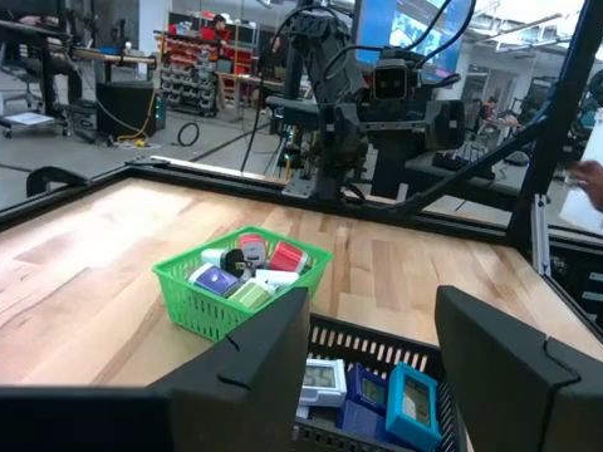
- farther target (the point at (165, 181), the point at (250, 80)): point at (250, 80)
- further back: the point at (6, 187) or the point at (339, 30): point at (6, 187)
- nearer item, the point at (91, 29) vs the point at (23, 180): point at (23, 180)
